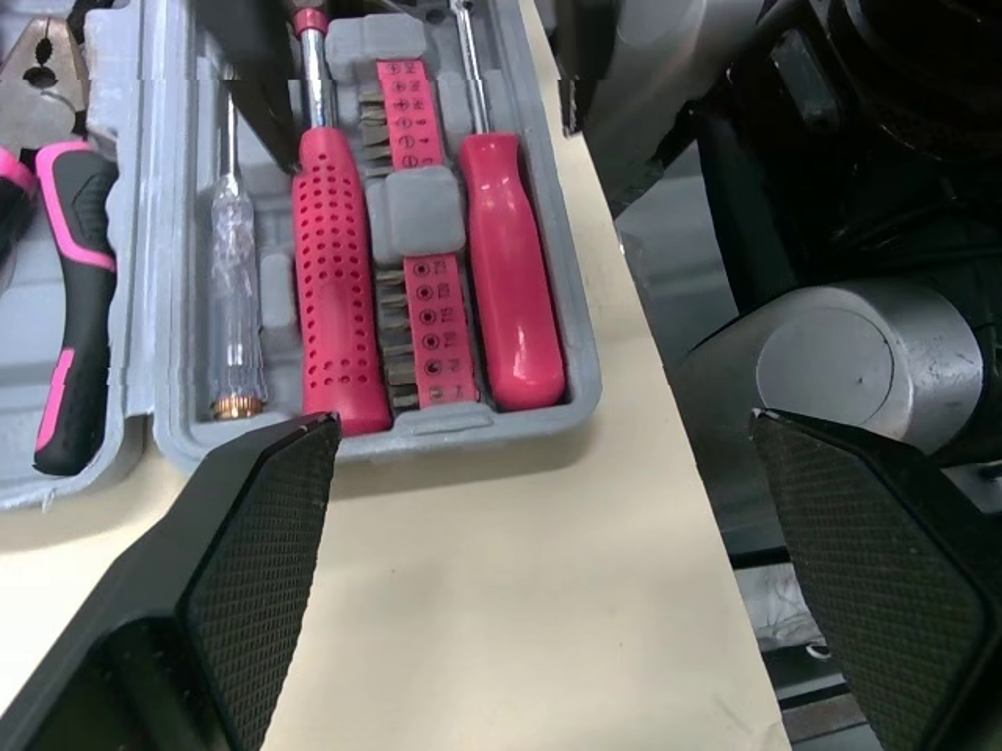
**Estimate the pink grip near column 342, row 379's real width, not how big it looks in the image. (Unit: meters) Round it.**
0.02 m

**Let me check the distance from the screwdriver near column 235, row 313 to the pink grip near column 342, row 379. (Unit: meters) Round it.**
0.04 m

